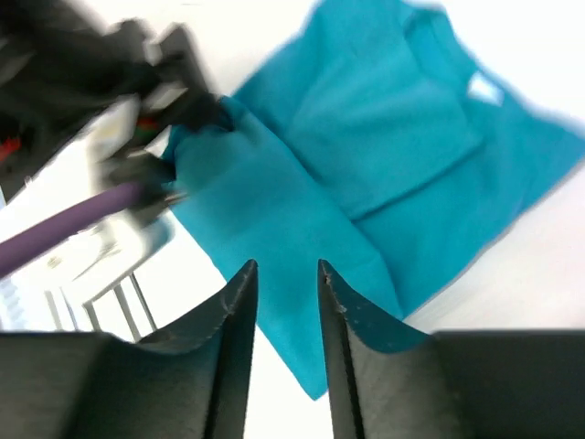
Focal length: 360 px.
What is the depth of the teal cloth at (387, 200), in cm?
26.4
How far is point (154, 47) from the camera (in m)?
0.172
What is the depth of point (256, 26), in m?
0.315
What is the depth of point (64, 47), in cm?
14.6
